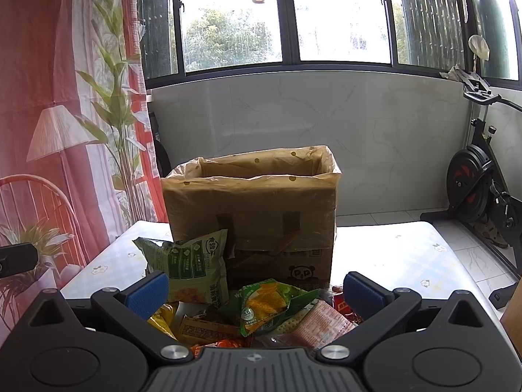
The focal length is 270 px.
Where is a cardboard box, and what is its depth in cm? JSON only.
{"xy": [273, 200], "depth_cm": 42.9}
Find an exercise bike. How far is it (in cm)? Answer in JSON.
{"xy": [477, 188], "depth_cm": 124.7}
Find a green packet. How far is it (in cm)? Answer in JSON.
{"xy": [261, 306], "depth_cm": 37.3}
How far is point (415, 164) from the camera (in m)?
1.685
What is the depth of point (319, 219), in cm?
43.0
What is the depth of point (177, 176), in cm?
51.5
